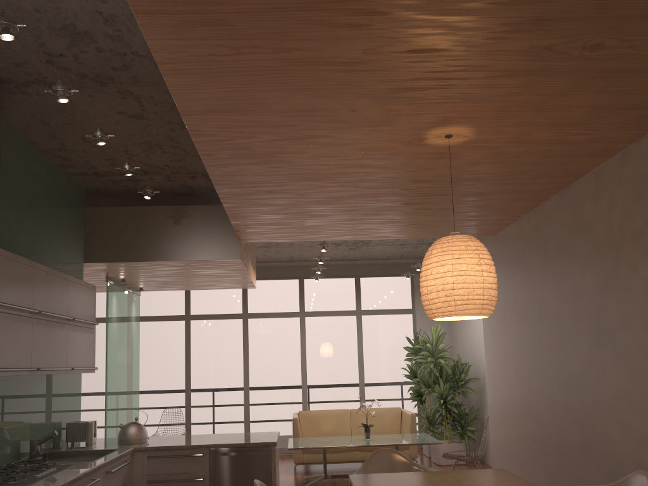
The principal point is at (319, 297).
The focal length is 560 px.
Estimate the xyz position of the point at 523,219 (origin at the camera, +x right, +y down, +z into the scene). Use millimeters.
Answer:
(1809, -687, 4960)

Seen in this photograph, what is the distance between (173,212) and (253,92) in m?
3.33

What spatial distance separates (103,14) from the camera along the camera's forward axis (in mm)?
2928

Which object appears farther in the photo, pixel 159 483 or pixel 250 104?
pixel 159 483

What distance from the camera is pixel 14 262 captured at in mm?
3444

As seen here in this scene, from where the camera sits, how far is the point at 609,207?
142 inches

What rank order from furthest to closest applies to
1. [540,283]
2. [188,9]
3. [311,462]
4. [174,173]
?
[311,462]
[174,173]
[540,283]
[188,9]

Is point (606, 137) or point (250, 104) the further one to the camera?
point (606, 137)

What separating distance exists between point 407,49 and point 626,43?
89 cm

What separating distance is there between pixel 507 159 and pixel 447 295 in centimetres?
123

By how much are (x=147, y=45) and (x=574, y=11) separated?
2297 millimetres

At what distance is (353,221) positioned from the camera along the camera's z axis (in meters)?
4.98

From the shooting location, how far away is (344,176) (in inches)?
149

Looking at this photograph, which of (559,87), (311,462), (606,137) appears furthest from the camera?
(311,462)

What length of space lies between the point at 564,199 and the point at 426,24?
8.42 ft

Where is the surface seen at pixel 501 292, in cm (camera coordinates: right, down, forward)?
(180, -5, 554)

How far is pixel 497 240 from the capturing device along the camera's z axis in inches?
222

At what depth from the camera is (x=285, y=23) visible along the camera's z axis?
6.78 feet

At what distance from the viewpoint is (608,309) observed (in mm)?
3654

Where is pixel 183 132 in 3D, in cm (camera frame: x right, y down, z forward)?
(-108, -130, 443)

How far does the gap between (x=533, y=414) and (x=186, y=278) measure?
4.11m

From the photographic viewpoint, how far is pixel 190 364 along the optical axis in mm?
9842

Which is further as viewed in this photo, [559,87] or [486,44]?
[559,87]
